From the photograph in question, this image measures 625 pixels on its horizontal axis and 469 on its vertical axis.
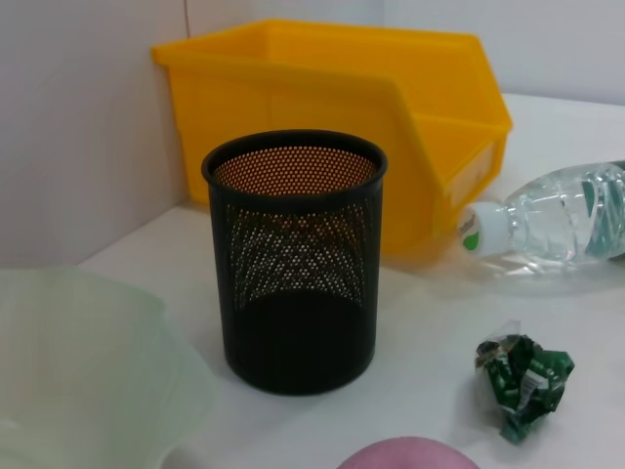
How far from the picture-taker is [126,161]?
40.8 cm

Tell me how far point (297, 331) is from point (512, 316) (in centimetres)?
13.4

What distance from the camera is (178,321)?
1.097 ft

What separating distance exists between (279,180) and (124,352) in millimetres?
115

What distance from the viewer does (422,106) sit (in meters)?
0.454

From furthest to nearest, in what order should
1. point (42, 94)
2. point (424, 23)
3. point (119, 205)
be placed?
point (424, 23), point (119, 205), point (42, 94)

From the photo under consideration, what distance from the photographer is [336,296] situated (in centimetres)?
26.6

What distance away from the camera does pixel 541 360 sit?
0.829ft

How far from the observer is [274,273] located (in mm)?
257

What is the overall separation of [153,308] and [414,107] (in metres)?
0.286

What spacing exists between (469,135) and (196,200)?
0.213 meters

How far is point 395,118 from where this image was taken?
1.085 ft

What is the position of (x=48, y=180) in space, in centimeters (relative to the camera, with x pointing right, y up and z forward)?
(-15.2, 3.4, 35.5)

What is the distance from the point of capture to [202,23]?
0.445 meters

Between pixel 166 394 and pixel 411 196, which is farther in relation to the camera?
pixel 411 196

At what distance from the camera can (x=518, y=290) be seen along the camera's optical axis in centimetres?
35.5

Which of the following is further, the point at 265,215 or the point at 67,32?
the point at 67,32

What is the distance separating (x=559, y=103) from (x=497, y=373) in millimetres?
524

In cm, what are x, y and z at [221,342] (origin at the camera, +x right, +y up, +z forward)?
(-4.5, -5.6, 31.7)

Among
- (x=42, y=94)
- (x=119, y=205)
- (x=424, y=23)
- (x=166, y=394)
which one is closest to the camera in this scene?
(x=166, y=394)

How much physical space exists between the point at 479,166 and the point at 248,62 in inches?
6.50

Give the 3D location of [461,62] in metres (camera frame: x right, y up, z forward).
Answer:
(0.110, 0.124, 0.425)

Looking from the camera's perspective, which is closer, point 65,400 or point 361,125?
point 65,400
